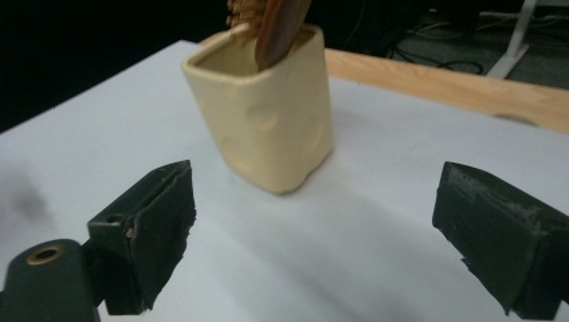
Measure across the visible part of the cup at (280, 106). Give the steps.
Real size: about 9.7 cm
Edge pixels: (202, 116), (330, 100)
Apparent size = sqrt((330 - 202)^2 + (116 - 100)^2) = 129 px
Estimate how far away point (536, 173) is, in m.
0.212
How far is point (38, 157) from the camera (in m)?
0.361
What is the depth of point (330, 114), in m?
0.236
